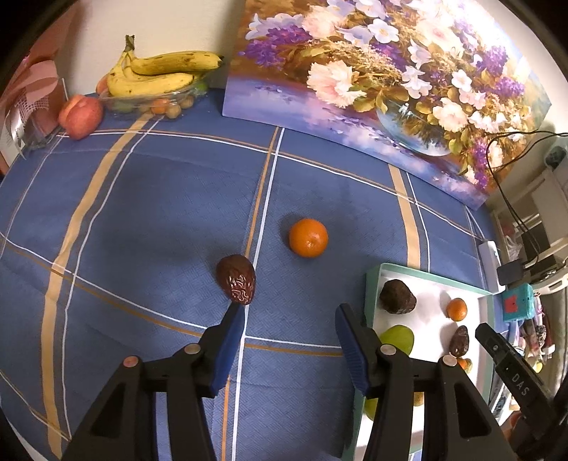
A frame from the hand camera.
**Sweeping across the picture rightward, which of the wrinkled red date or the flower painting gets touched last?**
The flower painting.

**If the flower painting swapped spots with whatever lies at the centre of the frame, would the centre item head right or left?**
Right.

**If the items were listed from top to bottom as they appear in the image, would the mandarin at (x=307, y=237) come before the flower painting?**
No.

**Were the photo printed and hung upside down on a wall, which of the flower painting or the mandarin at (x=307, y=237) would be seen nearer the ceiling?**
The mandarin.

